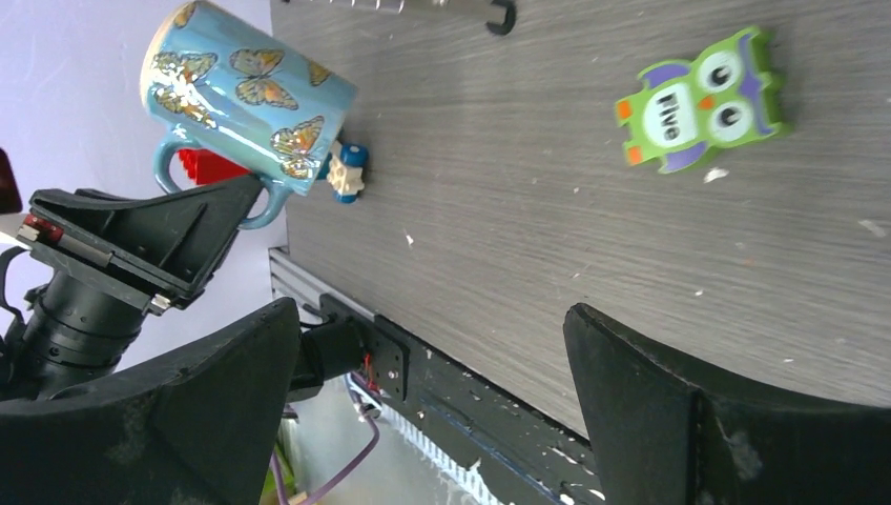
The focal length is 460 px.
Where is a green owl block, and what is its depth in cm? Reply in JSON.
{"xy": [703, 109], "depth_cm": 21.2}
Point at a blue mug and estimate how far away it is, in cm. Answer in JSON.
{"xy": [251, 104], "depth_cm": 27.5}
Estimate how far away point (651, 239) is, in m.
0.261
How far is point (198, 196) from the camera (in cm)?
28.9
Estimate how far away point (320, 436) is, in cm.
75.5
